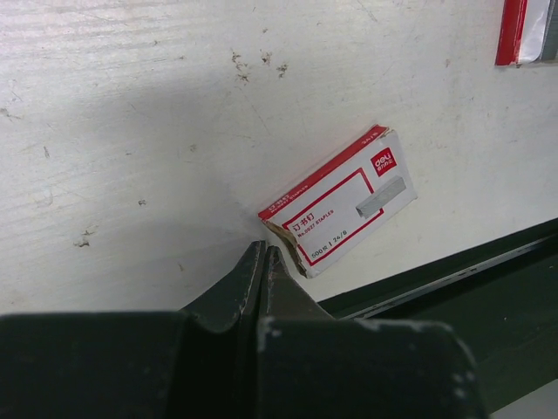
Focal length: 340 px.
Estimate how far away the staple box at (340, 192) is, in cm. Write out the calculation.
True size ~ 3.8 cm
Edge pixels: (321, 167), (370, 232)
Size in the image = sqrt((370 - 321)**2 + (232 - 167)**2) = 81 px
Depth = focal length * true size / size in the image = 340 * 3.8 / 81 = 16.0 cm
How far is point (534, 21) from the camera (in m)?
0.16
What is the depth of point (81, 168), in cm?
12.1
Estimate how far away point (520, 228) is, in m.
0.21
